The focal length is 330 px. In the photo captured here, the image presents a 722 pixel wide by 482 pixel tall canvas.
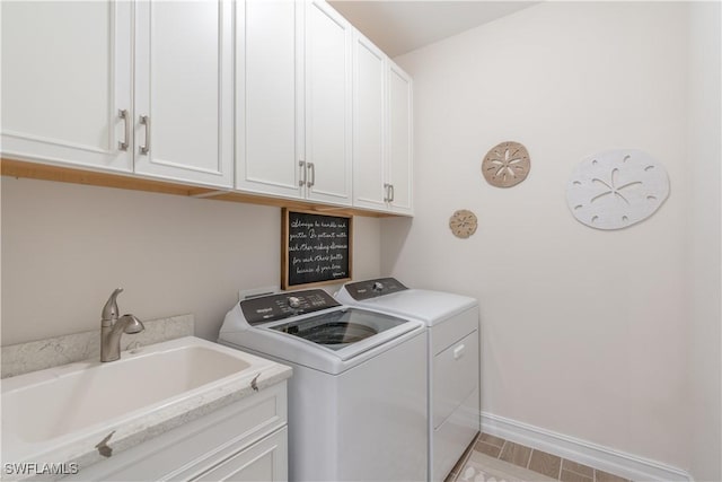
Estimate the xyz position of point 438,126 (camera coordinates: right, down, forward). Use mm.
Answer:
(570, -841, 2449)

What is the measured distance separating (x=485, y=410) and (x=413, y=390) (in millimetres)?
1084

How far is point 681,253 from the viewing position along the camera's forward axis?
1679 millimetres

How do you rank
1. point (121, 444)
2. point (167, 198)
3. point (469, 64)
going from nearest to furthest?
point (121, 444) < point (167, 198) < point (469, 64)

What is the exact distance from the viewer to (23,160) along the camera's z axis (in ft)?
2.60

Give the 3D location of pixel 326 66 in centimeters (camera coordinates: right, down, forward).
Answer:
(-17, -88, 166)

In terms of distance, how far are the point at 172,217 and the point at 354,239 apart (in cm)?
131

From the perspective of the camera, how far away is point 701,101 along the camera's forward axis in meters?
1.51

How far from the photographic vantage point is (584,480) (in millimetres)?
1782

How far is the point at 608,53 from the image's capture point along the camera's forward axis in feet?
6.09

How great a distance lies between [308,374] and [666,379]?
1867 millimetres

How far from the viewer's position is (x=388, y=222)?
2715 mm

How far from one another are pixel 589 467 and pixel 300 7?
2846mm

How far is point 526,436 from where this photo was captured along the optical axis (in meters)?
2.09

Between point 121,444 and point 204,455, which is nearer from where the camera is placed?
point 121,444

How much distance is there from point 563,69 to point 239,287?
224 cm

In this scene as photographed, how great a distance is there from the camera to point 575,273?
1954mm

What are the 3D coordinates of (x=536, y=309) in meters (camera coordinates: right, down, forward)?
(1.10, 0.43, 2.08)

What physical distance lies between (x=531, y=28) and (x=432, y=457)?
2.55 m

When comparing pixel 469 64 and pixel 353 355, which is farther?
pixel 469 64

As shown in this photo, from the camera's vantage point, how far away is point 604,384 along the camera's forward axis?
1.88 meters

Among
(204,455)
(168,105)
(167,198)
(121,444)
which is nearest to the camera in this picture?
(121,444)

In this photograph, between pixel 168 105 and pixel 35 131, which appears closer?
pixel 35 131
